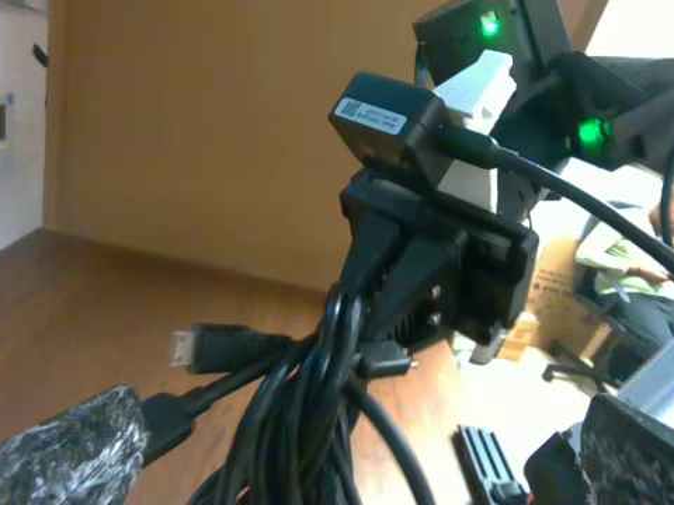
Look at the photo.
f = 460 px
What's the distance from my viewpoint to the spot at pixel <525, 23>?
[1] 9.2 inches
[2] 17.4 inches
1
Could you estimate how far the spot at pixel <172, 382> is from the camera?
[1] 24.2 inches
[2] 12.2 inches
1
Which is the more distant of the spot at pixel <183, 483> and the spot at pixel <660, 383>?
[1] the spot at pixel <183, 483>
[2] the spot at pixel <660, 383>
1
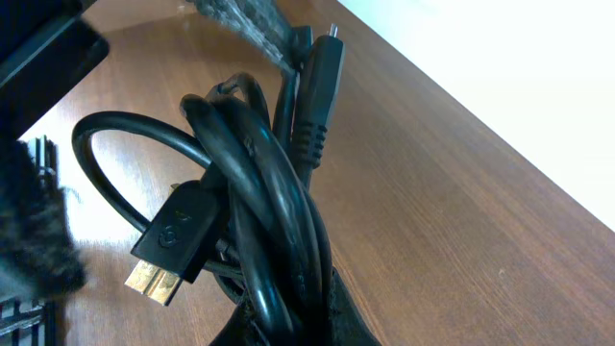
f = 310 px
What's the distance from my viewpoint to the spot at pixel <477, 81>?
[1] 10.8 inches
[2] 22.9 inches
2
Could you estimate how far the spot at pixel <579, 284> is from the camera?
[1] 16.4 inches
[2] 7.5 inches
1
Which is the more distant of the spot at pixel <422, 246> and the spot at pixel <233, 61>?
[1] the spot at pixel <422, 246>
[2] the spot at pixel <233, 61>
2
